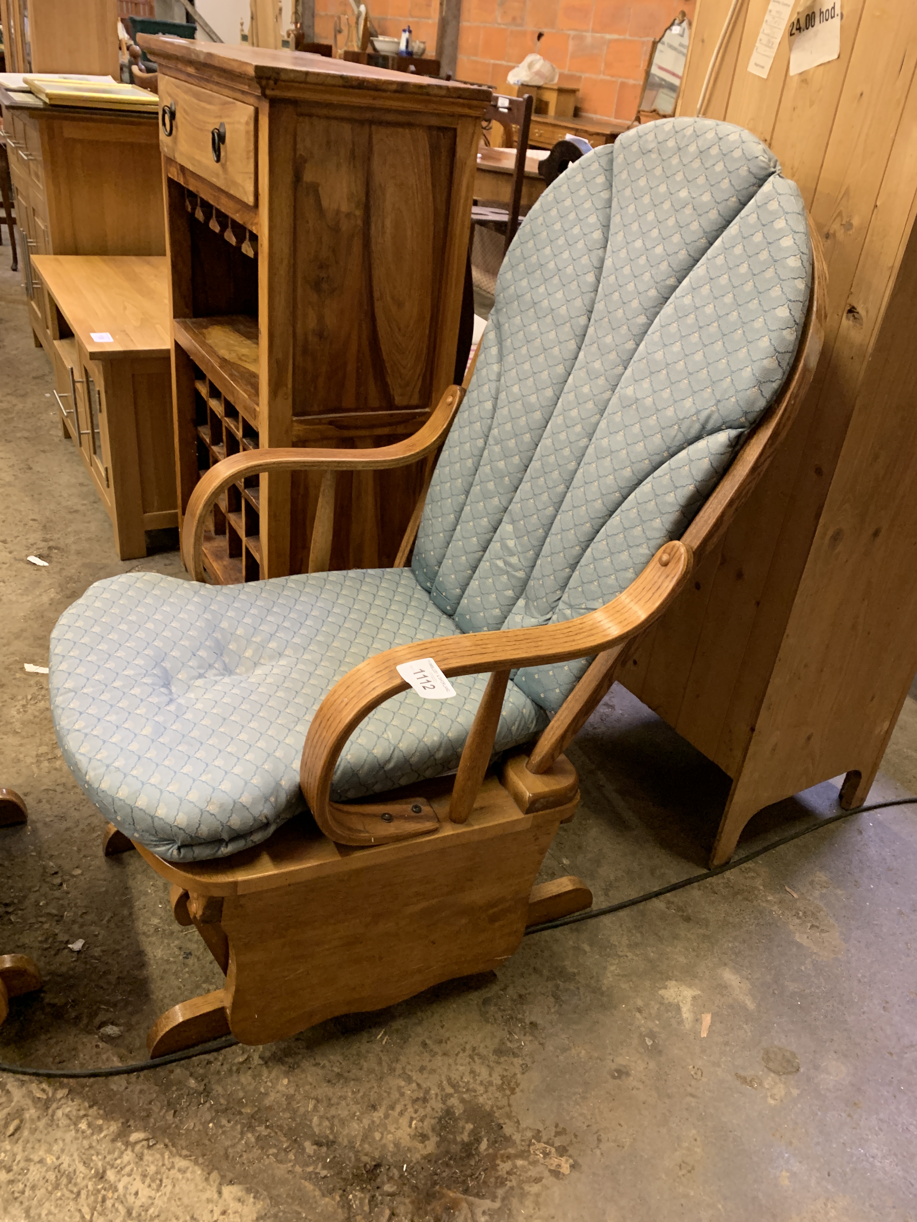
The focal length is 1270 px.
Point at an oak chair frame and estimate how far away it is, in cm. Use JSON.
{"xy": [441, 826], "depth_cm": 138.4}
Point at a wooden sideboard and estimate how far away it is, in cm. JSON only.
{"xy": [308, 282], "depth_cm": 165.4}
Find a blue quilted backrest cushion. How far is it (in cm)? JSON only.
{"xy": [614, 378], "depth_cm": 148.0}
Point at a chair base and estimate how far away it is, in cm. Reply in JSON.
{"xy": [368, 913], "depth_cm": 141.4}
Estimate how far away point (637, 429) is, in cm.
142.9
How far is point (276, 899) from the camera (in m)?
1.329
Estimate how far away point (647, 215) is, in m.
1.451
